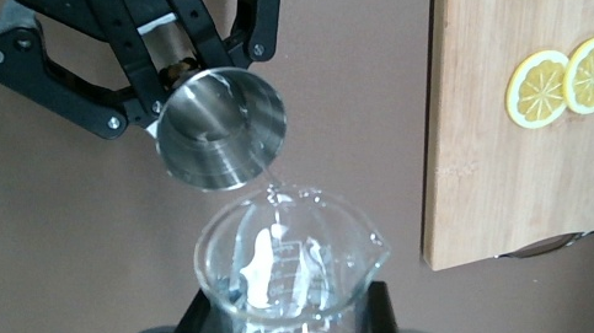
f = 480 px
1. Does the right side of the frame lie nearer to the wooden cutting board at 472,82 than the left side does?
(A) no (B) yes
(B) yes
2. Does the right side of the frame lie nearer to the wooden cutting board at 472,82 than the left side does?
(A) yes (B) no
(A) yes
